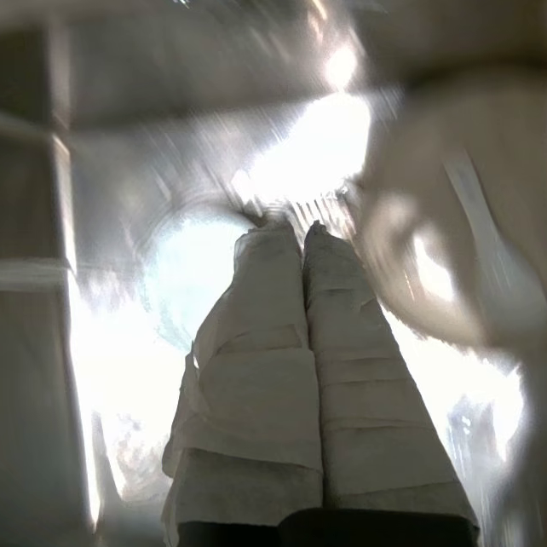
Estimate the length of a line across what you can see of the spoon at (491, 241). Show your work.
Actual span ≈ 14.8 cm
Edges: (461, 152), (525, 339)
Apparent span = sqrt((525 - 461)^2 + (339 - 152)^2) = 198 px
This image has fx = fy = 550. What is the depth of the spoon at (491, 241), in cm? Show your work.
Distance = focal length * actual span / apparent span = 550 * 14.8 / 198 = 41.1 cm
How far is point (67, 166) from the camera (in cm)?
50.3
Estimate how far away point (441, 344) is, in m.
0.429
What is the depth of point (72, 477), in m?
0.525
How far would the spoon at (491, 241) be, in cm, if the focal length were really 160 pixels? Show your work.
Distance = focal length * actual span / apparent span = 160 * 14.8 / 198 = 12.0 cm
